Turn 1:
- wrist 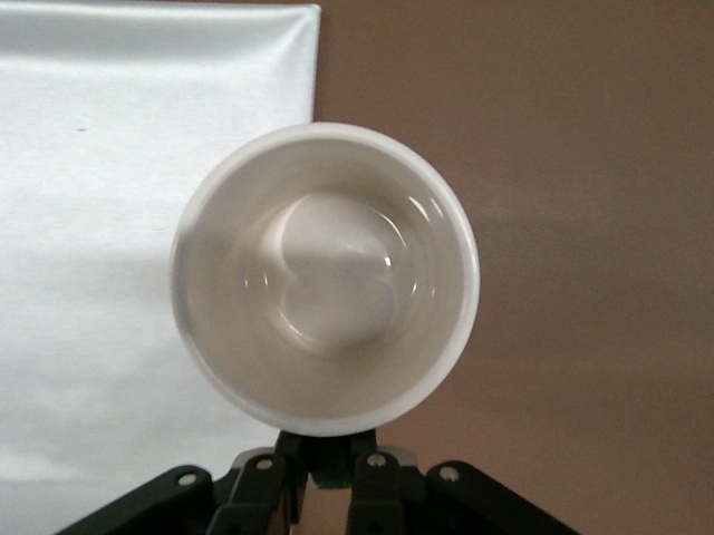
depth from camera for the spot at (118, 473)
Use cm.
Close to 29.3 cm.
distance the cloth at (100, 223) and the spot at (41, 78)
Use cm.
That's roughly 10.3 cm.
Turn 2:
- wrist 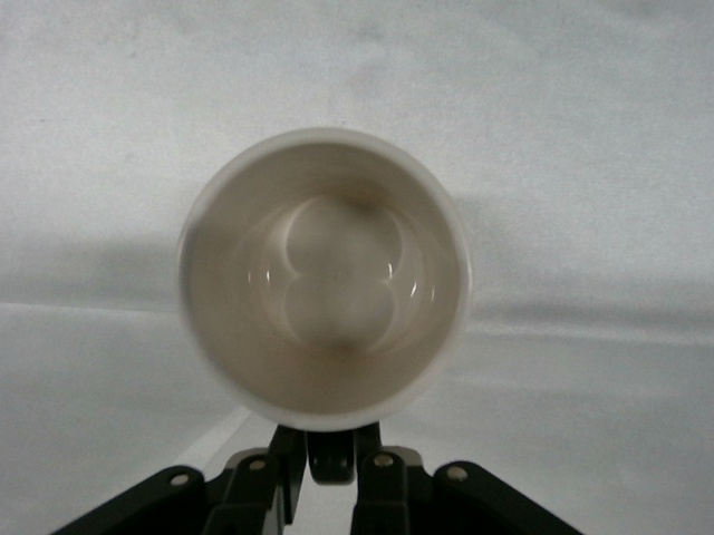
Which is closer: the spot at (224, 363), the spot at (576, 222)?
the spot at (224, 363)
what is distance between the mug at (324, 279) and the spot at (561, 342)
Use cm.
Best guess: 12.9 cm.
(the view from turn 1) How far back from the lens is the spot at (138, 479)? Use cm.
The depth is 29.3 cm.
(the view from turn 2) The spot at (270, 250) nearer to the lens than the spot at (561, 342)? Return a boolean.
True
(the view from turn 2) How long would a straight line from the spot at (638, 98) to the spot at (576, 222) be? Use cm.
roughly 6.6 cm
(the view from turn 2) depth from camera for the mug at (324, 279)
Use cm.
Approximately 19.8 cm.
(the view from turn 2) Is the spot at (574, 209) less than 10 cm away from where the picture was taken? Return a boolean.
False
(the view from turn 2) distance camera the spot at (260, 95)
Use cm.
That's 21.8 cm.
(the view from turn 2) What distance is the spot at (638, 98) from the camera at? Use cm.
Roughly 21.1 cm from the viewpoint.
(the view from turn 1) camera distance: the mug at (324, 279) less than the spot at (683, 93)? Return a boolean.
True
